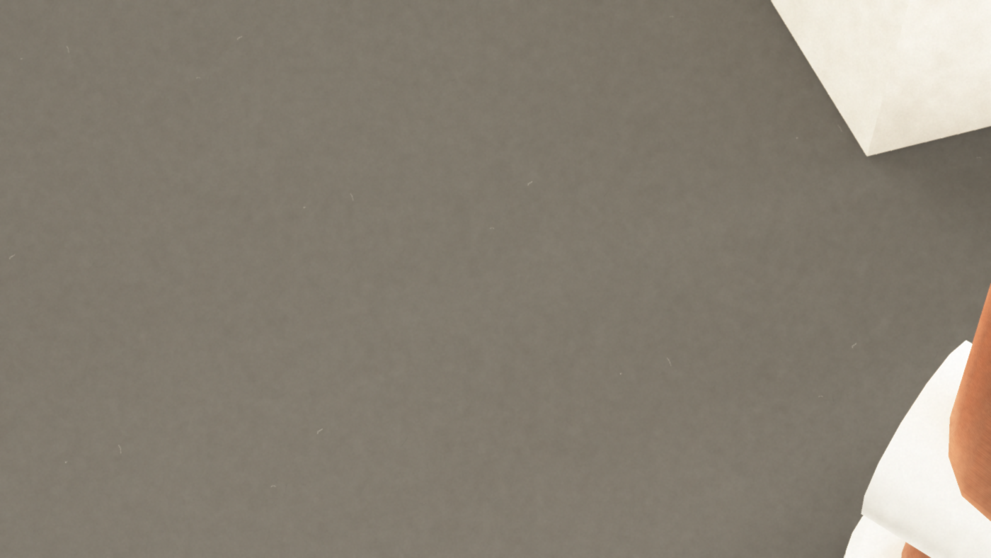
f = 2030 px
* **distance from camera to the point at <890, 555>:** 72.4 centimetres
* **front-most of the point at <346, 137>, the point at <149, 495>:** the point at <149, 495>
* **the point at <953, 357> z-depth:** 66.3 centimetres
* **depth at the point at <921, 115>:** 88.2 centimetres
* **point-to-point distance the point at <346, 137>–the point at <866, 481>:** 27.2 centimetres
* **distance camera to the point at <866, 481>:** 78.5 centimetres
